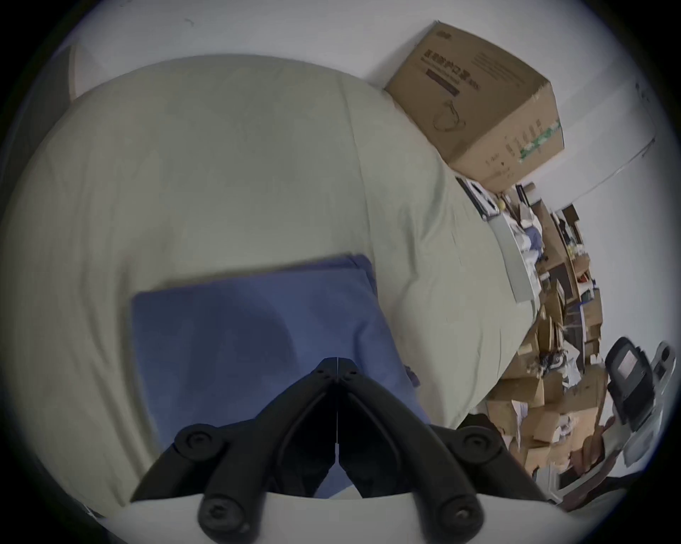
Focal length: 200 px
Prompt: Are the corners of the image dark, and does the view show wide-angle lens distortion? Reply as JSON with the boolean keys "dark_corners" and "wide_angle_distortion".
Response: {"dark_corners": true, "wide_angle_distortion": true}

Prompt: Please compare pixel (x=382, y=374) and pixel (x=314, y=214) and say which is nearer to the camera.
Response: Pixel (x=382, y=374), I think.

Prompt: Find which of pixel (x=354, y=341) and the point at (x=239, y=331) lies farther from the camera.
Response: pixel (x=354, y=341)

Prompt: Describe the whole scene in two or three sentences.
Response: A black gripper is held over a folded blue cloth lying on a broad surface covered in pale greenish fabric. A large cardboard box stands by the far edge against a white wall. To the right is a cluttered area with many more cardboard boxes and assorted items.

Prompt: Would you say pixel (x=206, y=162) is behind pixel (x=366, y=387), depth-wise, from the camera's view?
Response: Yes.

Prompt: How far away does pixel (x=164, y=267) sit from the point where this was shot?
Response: Estimated at 136 millimetres.

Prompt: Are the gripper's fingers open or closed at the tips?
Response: Closed, tips together

